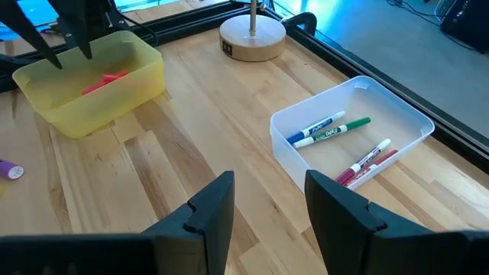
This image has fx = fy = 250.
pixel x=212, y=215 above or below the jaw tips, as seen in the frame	Below.
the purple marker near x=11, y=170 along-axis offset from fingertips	184 millimetres.
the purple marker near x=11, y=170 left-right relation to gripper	Left.
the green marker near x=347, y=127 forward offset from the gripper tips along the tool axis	262 millimetres.
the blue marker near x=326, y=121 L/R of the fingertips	Right.
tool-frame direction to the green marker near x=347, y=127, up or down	Down.
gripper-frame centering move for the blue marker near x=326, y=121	Right by 108 millimetres, down by 56 millimetres.
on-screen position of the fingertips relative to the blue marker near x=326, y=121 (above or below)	Below.
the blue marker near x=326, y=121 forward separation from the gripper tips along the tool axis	271 millimetres.
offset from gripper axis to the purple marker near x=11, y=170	Left by 320 millimetres, down by 96 millimetres.
